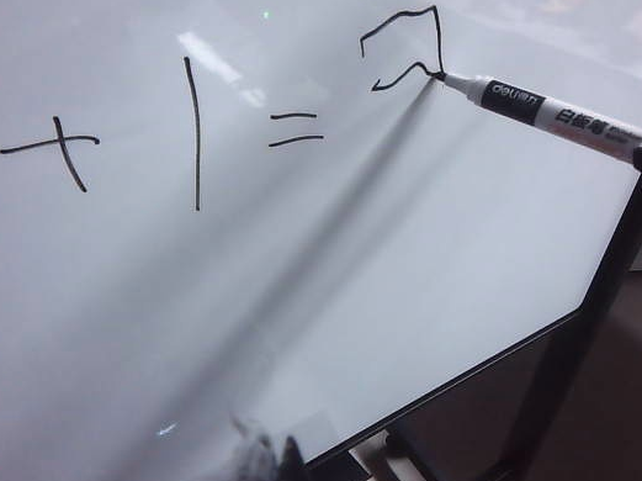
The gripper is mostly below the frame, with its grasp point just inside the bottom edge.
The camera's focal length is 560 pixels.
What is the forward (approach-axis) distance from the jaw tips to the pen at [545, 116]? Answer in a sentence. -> Looking down the gripper's axis, the fingertips are behind the pen at [545, 116] by 189 mm.
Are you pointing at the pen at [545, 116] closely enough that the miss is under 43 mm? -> No
